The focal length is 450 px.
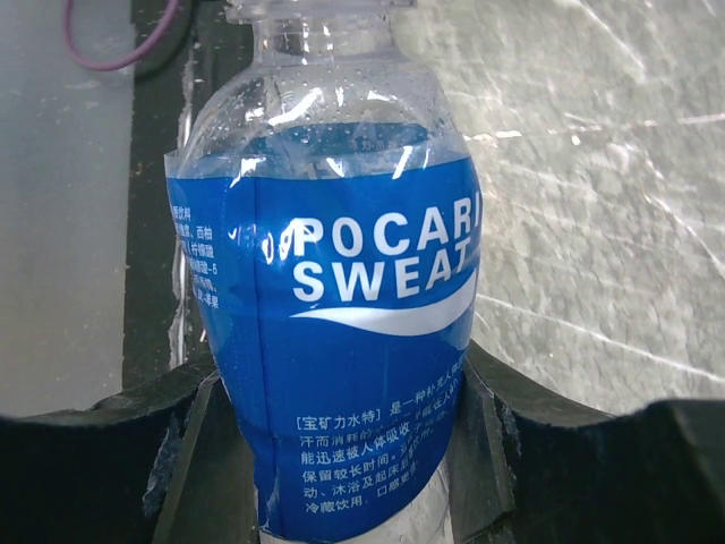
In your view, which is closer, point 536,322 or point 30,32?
point 536,322

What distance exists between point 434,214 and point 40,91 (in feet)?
1.638

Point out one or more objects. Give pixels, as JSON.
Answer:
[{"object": "clear plastic bottle", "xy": [340, 306]}]

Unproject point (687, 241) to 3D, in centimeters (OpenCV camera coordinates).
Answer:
(23.2, -2.0, 32.4)

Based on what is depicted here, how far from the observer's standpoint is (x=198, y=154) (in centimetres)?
7.1

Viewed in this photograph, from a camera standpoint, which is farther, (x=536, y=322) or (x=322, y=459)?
(x=536, y=322)

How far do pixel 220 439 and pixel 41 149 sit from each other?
0.442 metres

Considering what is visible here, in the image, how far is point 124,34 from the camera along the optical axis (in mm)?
411

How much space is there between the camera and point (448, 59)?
0.369 meters

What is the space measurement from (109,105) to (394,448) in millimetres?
442

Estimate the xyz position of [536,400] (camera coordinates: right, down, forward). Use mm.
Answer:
(29, 23, 78)

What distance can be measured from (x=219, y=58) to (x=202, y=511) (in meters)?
0.405

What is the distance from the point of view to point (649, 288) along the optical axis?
0.322m

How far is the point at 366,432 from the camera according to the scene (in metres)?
0.074

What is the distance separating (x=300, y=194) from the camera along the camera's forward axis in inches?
2.50

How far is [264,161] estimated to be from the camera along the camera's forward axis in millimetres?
66

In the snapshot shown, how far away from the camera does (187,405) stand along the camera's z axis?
7.7 centimetres
